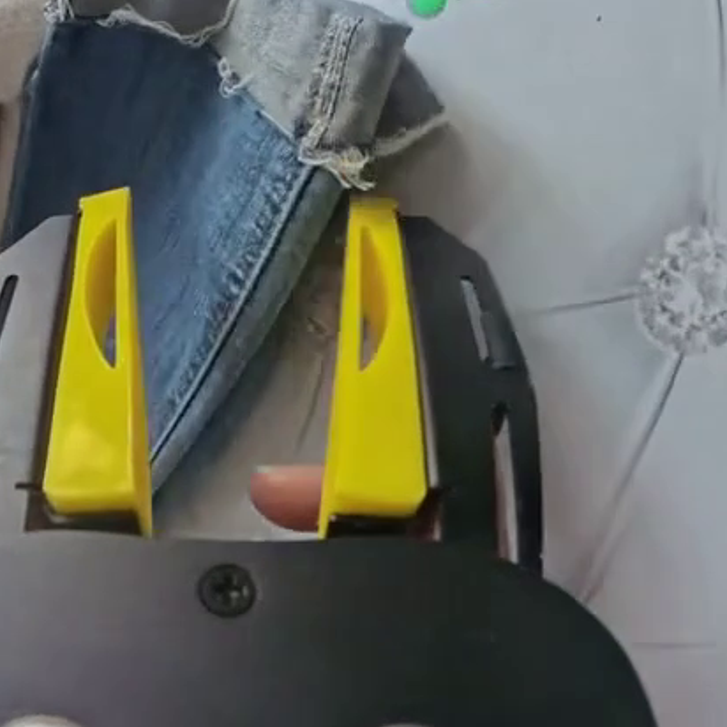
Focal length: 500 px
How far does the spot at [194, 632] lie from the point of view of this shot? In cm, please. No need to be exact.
roughly 5 cm

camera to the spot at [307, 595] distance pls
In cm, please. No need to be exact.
roughly 6 cm

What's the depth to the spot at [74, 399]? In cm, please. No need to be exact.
roughly 7 cm

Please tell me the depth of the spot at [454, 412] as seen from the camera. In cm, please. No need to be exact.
roughly 8 cm

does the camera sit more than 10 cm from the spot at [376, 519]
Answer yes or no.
no

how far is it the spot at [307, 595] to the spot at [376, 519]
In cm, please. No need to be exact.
roughly 2 cm

